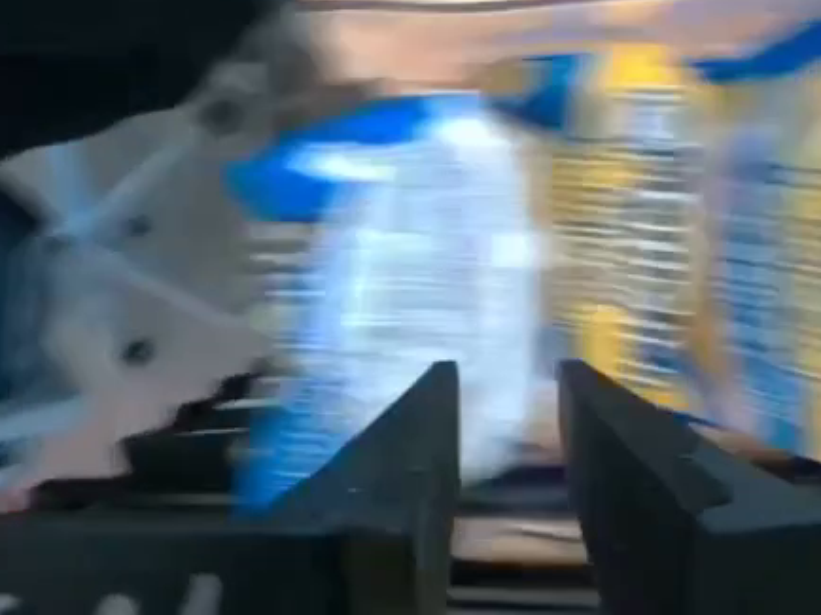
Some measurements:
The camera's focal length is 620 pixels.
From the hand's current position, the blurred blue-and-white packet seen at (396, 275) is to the left.
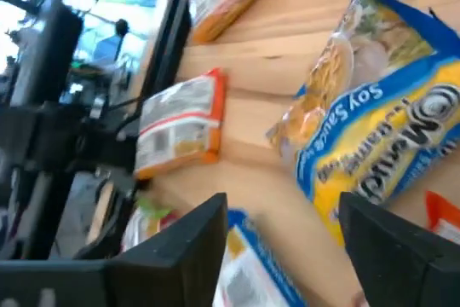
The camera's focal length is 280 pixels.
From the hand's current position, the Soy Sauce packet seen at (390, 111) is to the right.
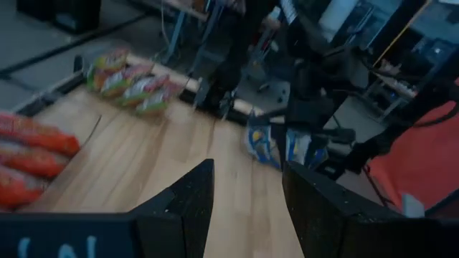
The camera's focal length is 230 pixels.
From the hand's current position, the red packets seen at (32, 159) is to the left.
